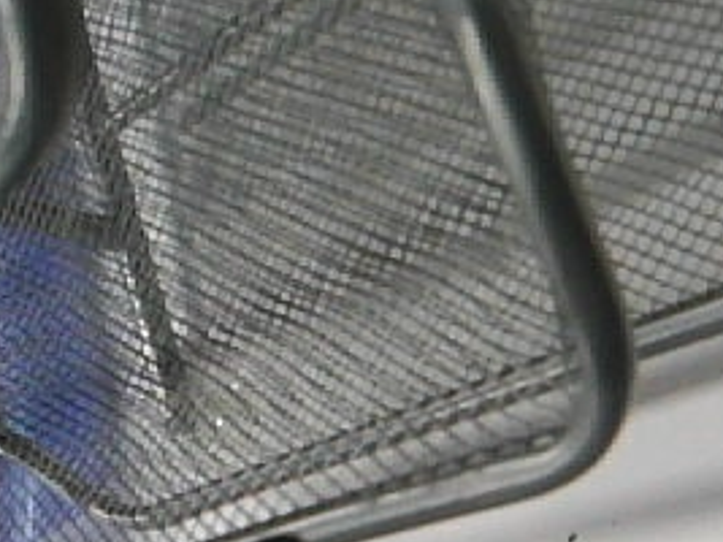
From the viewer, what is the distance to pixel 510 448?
160 millimetres

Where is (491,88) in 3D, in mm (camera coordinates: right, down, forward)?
(12, -17, 126)

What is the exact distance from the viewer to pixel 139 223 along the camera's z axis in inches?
16.19

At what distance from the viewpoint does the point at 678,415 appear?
267 millimetres

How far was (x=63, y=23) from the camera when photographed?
117mm

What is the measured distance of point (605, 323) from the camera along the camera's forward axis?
0.444 ft

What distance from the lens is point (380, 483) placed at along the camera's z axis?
0.186 m

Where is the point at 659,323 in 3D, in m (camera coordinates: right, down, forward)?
(0.048, 0.009, 0.212)

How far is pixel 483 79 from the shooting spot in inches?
4.95

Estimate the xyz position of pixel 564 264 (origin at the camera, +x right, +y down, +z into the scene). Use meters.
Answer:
(0.020, -0.001, 0.133)

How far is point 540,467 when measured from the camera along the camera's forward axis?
15.4 cm

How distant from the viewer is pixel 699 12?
0.259m
